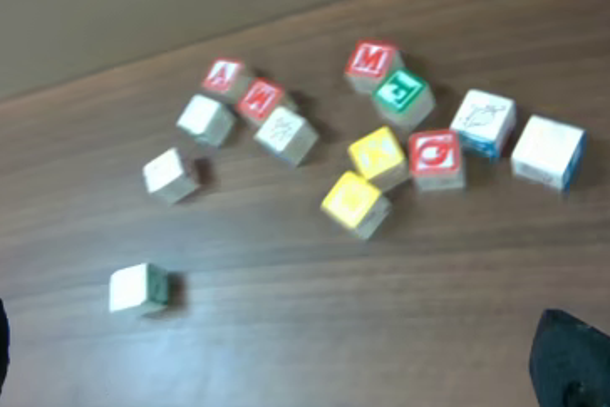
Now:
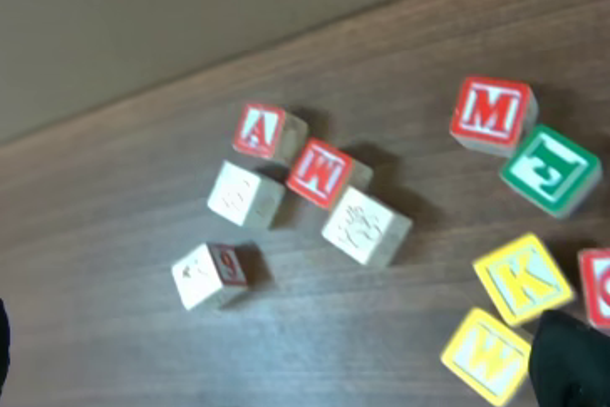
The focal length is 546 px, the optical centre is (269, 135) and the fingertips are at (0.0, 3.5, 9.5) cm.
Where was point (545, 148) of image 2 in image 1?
[398, 78]
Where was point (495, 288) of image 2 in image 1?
[360, 159]
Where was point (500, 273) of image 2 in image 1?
[364, 150]
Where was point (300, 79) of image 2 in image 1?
[256, 51]
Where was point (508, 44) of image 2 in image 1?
[391, 32]
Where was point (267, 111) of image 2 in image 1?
[229, 62]
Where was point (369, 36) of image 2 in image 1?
[305, 25]
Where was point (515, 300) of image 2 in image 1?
[370, 165]
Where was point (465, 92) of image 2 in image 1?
[357, 49]
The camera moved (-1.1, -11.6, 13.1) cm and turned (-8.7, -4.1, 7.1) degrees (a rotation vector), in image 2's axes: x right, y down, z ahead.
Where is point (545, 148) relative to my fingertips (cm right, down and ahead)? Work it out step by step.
Match in image 1: (398, 78)
Lens distortion: small
Without the rotation = (398, 78) rotated by (8.7, 4.1, -7.1) degrees = (431, -29)
Disparity in y = -29 − 148 = -177 px
Pixels from centre = -29 − 135 = -164 px
Depth = (focal length × move down − pixels from centre × move ahead) / disparity = (546 × (-11.6) − (-164) × 13.1) / (-177) = (-6333.6 − (-2148.4)) / (-177) = -4185.2 / (-177) = 23.6 cm
Right of the camera = (x − centre x) × depth / focal length = (545 − 269) × 23.6 / 546 = 11.9 cm
Down from the camera = (y − centre y) × depth / focal length = (148 − 135) × 23.6 / 546 = 0.6 cm
From the fingertips = (right, down, depth) − fingertips = (11.9, 0.6, 23.6) − (0.0, 3.5, 9.5) = (11.9, -2.9, 14.1) cm
Between the fingers? no
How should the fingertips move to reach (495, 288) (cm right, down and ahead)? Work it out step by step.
Match in image 1: (360, 159)
Lens distortion: small
Without the rotation = (360, 159) rotated by (8.7, 4.1, -7.1) degrees = (399, 62)
Disparity in y = 62 − 288 = -226 px
Pixels from centre = 62 − 135 = -73 px
Depth = (focal length × move down − pixels from centre × move ahead) / disparity = (546 × (-11.6) − (-73) × 13.1) / (-226) = (-6333.6 − (-956.3)) / (-226) = -5377.3 / (-226) = 23.8 cm
Right of the camera = (x − centre x) × depth / focal length = (495 − 269) × 23.8 / 546 = 9.9 cm
Down from the camera = (y − centre y) × depth / focal length = (288 − 135) × 23.8 / 546 = 6.7 cm
From the fingertips = (right, down, depth) − fingertips = (9.9, 6.7, 23.8) − (0.0, 3.5, 9.5) = (9.9, 3.2, 14.3) cm
Between the fingers? no
